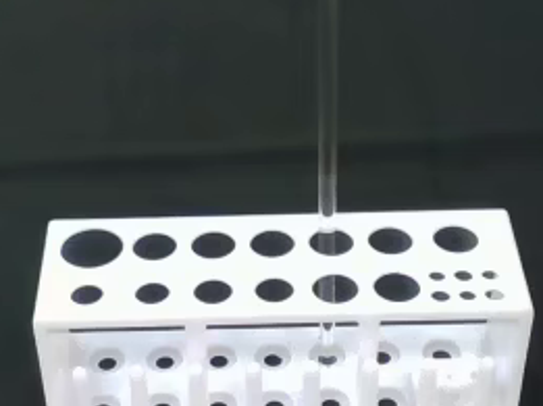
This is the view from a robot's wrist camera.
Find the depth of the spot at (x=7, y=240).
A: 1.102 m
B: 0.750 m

B

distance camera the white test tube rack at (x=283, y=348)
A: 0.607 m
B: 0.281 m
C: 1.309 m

A

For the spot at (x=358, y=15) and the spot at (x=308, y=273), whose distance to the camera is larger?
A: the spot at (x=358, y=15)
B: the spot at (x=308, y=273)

A

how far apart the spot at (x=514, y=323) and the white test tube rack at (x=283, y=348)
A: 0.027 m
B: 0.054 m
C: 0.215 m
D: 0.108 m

D

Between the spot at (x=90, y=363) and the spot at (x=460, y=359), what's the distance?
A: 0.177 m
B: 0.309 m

A

